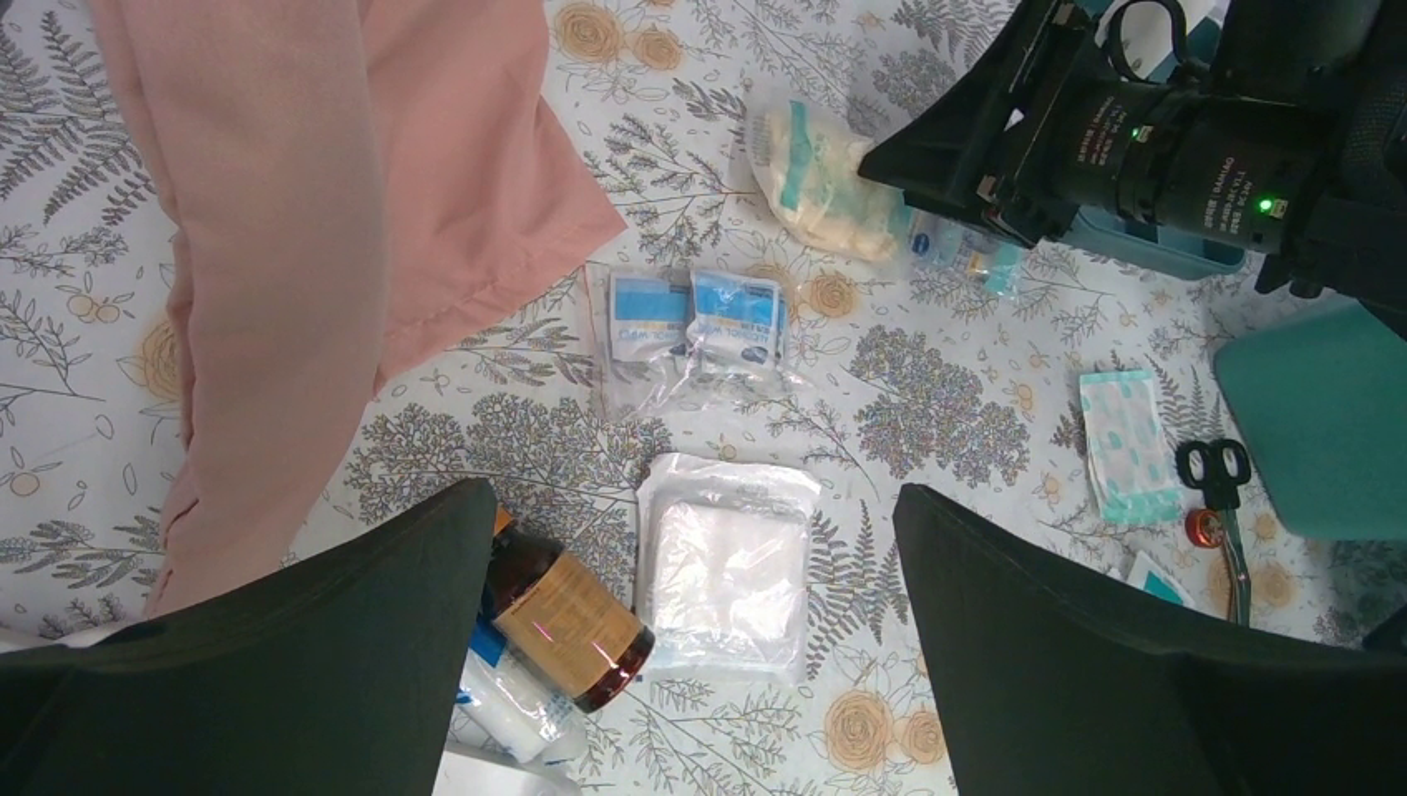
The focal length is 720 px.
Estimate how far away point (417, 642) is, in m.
0.109
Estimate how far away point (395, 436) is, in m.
0.329
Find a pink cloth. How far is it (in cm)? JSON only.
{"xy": [306, 181], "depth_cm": 13.6}
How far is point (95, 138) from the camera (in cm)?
31.6
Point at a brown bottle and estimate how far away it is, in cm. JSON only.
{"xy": [564, 621], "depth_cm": 29.4}
